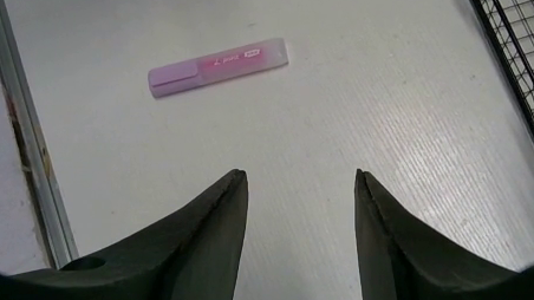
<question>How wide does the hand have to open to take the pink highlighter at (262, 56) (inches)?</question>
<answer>~0.9 in</answer>
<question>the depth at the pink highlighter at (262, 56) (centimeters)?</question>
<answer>~37.7 cm</answer>
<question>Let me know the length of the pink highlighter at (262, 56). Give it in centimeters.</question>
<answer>~11.4 cm</answer>
